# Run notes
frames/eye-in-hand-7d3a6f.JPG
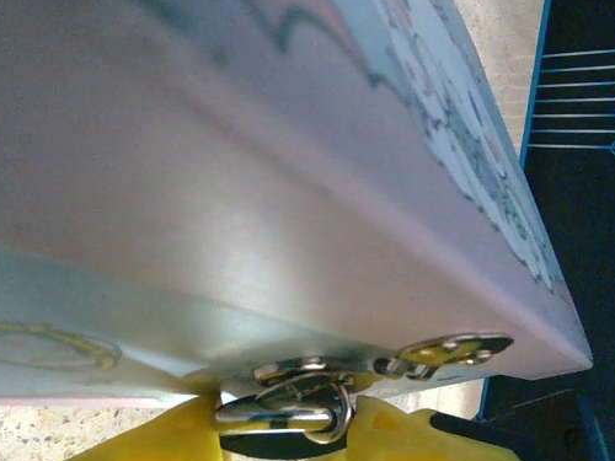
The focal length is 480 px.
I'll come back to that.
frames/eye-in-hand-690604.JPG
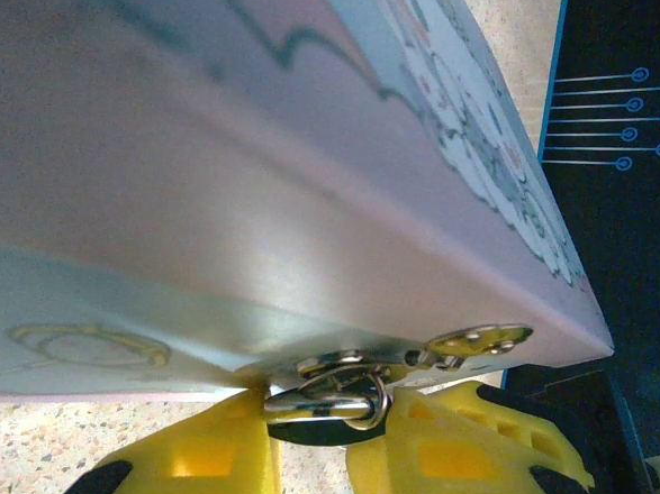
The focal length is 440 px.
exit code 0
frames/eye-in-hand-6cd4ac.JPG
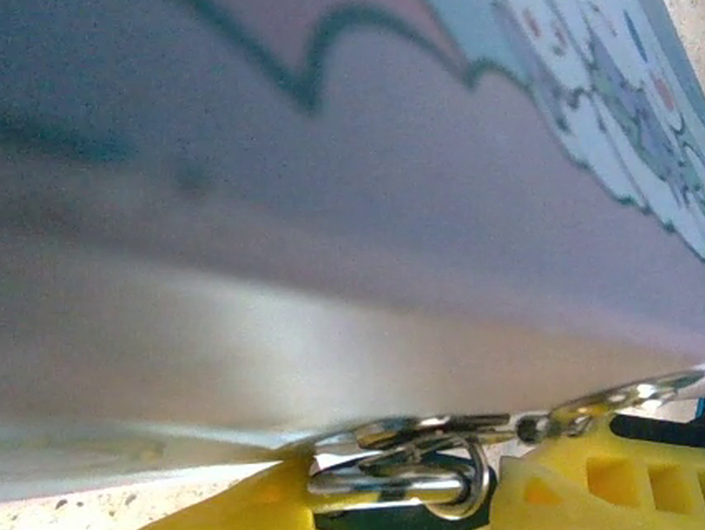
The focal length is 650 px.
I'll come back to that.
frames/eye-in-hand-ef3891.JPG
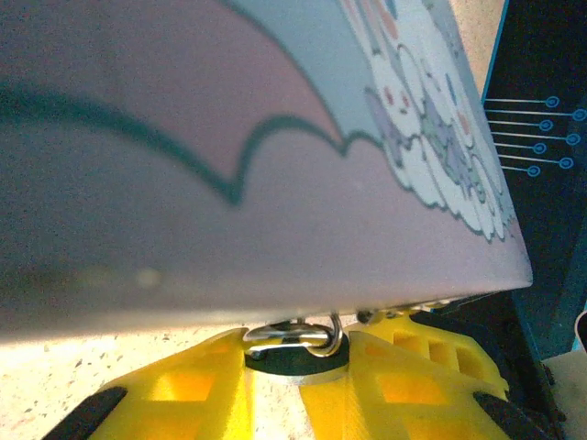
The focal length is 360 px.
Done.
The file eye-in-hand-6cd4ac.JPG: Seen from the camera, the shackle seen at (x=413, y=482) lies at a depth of 8 cm.
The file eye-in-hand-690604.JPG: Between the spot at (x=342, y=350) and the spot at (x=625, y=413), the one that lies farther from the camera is the spot at (x=625, y=413).
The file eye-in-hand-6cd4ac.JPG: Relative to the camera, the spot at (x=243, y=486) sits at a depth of 8 cm.
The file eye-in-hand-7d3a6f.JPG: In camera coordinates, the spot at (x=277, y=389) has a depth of 8 cm.
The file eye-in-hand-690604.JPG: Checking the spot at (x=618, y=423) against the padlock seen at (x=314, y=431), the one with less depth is the padlock seen at (x=314, y=431).
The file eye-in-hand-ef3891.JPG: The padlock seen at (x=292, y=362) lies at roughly 8 cm from the camera.
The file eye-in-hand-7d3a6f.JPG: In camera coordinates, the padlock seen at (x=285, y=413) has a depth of 8 cm.
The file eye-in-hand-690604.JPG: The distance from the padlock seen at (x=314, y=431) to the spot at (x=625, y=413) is 12 cm.
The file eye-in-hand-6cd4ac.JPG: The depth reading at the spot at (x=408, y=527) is 8 cm.
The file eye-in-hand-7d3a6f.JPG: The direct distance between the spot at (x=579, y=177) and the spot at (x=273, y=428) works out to 63 cm.
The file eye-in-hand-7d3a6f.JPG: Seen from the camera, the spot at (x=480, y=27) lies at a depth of 41 cm.
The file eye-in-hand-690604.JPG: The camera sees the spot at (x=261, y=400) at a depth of 9 cm.
